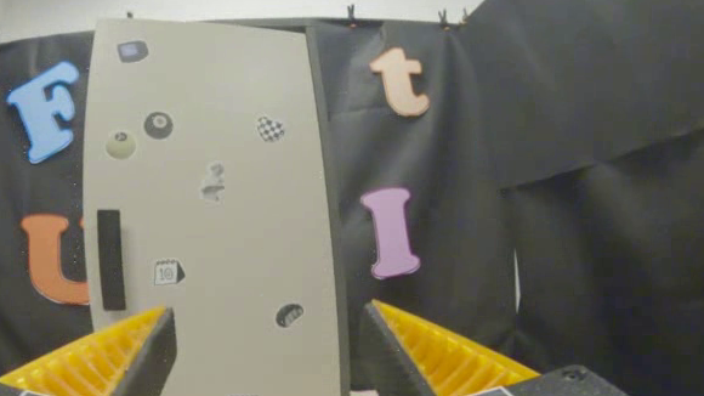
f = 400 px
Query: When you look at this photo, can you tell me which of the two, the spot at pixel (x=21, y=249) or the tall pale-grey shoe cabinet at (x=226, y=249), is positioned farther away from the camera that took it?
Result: The spot at pixel (x=21, y=249).
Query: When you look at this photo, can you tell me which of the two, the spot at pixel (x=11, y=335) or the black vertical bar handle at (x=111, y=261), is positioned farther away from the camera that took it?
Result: The spot at pixel (x=11, y=335).
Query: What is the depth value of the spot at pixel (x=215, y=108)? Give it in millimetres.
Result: 359 mm.
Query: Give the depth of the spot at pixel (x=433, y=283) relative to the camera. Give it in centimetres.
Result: 98.7 cm.
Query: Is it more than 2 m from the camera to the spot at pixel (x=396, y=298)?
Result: No.
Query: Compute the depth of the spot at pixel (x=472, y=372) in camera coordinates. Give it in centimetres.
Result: 9.9 cm.
